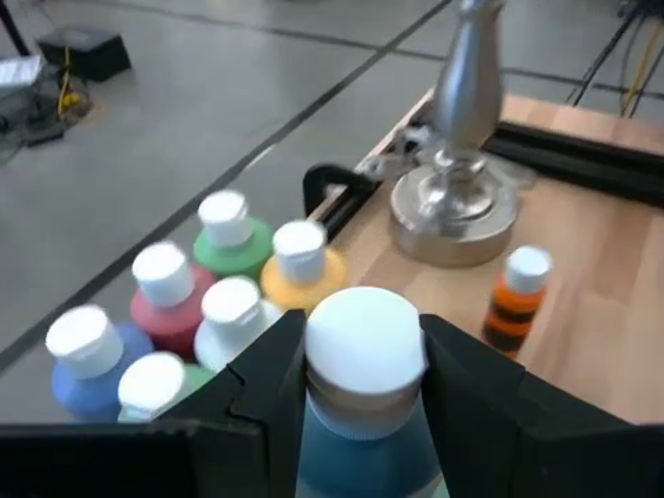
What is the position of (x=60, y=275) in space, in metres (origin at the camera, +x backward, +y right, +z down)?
(-1.635, -1.014, 0.101)

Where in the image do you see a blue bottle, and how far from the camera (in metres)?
[357, 401], 0.085 metres

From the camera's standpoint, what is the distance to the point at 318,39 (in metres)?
3.071

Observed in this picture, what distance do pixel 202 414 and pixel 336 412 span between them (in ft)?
0.119

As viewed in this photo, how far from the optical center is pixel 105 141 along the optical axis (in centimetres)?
230.6

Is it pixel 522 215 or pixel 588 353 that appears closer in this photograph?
pixel 588 353

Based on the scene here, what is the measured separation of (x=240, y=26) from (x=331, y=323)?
12.167 feet

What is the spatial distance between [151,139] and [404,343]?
8.124ft

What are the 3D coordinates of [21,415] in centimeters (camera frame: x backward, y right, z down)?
(-124.7, -89.2, 47.9)

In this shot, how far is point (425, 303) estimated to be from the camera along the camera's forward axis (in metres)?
0.404

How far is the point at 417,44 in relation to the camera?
9.587 ft

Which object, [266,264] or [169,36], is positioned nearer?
[266,264]

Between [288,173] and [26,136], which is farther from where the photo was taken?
[26,136]

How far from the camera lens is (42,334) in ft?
4.757

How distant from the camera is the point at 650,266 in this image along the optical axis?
1.376 feet

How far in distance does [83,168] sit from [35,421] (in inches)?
52.22

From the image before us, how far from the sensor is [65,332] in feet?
0.647

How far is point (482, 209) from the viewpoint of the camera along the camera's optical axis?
0.431m
